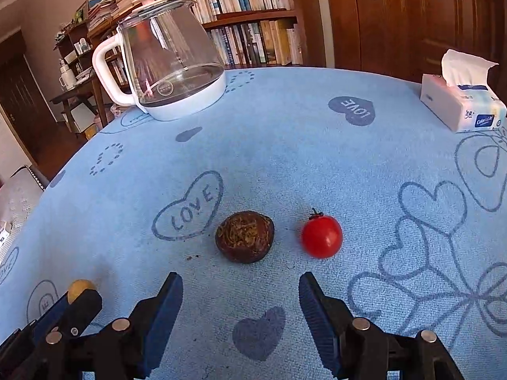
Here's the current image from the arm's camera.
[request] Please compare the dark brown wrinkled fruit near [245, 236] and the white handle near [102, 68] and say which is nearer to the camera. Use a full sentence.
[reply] Comparing the dark brown wrinkled fruit near [245, 236] with the white handle near [102, 68], the nearer to the camera is the dark brown wrinkled fruit.
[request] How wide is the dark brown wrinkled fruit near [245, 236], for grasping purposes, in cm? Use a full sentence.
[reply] The width of the dark brown wrinkled fruit near [245, 236] is 4.1 cm.
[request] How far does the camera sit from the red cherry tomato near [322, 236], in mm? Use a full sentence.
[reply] The red cherry tomato near [322, 236] has a depth from the camera of 150 mm.
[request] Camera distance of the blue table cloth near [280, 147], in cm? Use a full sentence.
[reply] The range from the camera to the blue table cloth near [280, 147] is 24.0 cm.
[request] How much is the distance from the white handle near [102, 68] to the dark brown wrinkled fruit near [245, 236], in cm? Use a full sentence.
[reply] The distance separating the white handle near [102, 68] and the dark brown wrinkled fruit near [245, 236] is roughly 36.7 cm.
